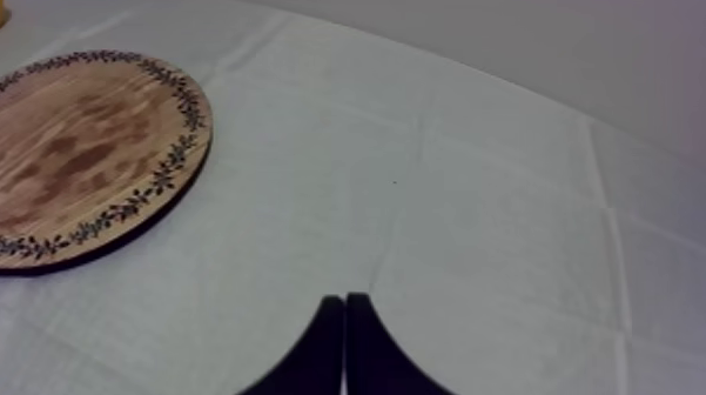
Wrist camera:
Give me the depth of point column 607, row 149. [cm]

53.6

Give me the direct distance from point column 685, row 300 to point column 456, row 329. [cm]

27.8

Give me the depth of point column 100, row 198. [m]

0.312

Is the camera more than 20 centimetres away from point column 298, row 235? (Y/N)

Y

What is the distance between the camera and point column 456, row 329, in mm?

308

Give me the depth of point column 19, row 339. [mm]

223

